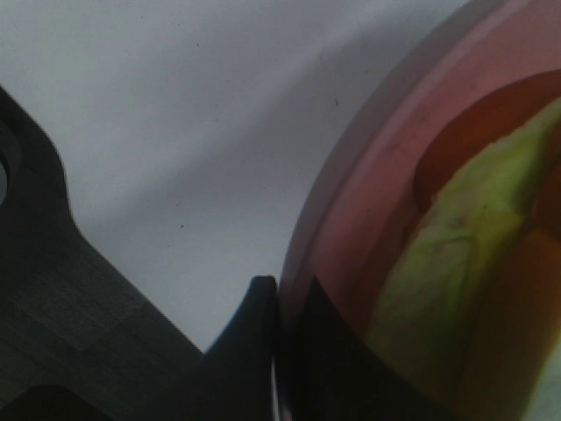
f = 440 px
As far as I can tell, the sandwich at (455, 262) is 12.2 cm from the camera.
In camera coordinates, the point at (484, 110) has a depth of 11.7 cm.
From the viewpoint of this photo, the point at (159, 236) is 25.8 cm away.
From the viewpoint of this photo, the point at (325, 15) is 24.3 cm away.
Of the point at (23, 101) and the point at (37, 333), the shallower in depth is the point at (23, 101).
The point at (168, 32) has a depth from the camera of 21.8 cm.
